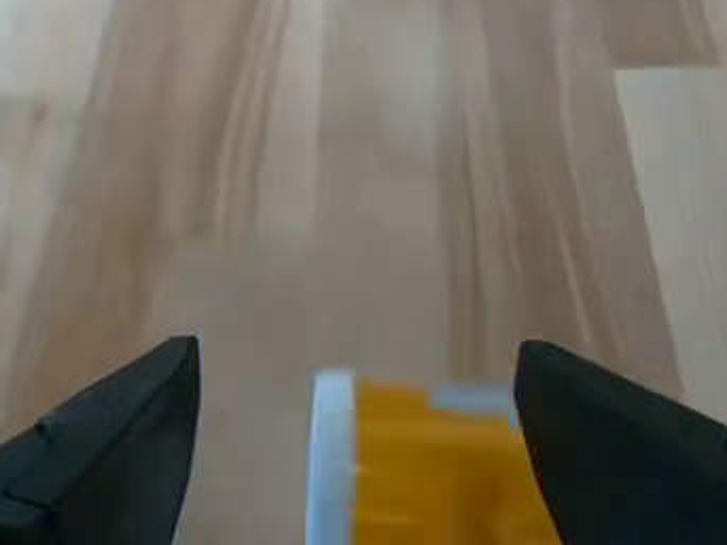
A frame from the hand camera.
Question: Need depth of point (x=535, y=363) from the camera.
Answer: 10.3 centimeters

Question: Please report the distance between the lens and point (x=628, y=249).
Answer: 18.5 centimeters

Question: Please estimate how far point (x=196, y=73) lies from point (x=628, y=249).
Answer: 14.2 centimeters

Question: At what distance from the camera does point (x=121, y=268) appear?
Answer: 18.8 centimeters

